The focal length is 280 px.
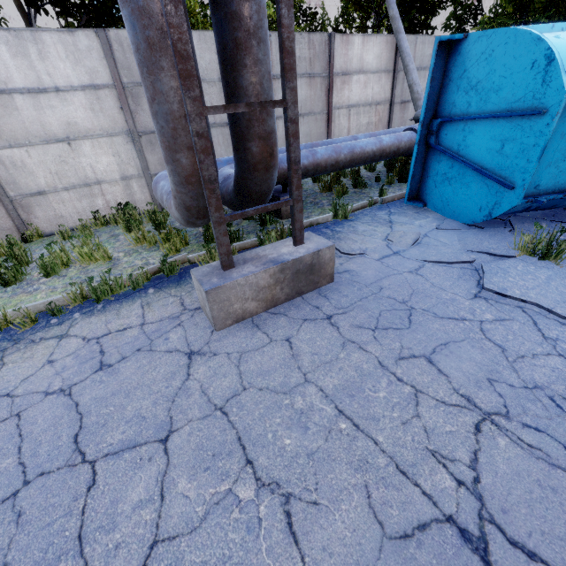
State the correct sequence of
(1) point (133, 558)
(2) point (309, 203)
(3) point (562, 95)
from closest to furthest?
1. (1) point (133, 558)
2. (3) point (562, 95)
3. (2) point (309, 203)

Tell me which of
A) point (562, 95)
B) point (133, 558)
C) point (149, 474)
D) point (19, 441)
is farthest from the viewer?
point (562, 95)

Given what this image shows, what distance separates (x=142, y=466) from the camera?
210cm

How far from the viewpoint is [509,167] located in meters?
4.23

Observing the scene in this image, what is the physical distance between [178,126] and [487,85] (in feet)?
15.0

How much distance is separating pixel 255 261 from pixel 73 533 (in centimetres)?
266

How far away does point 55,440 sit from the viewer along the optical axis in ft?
7.65

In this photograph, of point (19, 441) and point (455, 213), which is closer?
point (19, 441)

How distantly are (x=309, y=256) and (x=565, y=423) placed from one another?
2660 millimetres

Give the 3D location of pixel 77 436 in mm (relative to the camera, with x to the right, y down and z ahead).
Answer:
(-1707, 1274, 2350)

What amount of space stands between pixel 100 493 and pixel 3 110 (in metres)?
7.26

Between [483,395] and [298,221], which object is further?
[298,221]

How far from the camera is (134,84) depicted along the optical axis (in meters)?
6.23

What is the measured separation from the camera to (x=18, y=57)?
530cm

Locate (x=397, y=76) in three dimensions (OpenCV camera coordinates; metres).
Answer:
(3.97, -7.17, 9.82)

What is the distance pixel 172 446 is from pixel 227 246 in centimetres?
196

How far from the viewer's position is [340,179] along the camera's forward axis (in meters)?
9.02

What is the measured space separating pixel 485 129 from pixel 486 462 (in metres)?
4.77

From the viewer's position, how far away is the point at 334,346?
9.72 ft

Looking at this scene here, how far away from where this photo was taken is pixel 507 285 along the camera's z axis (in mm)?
3439

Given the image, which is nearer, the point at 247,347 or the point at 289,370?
the point at 289,370

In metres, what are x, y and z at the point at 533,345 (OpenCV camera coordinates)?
(2.44, 0.61, 2.75)

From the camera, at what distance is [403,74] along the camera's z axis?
9922 mm
